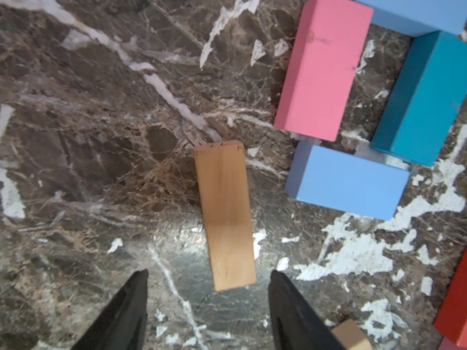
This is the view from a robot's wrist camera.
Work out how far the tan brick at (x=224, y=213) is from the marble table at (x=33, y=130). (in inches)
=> approx. 4.1 inches
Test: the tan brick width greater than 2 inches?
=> no
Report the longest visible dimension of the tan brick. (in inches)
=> approx. 3.0 inches
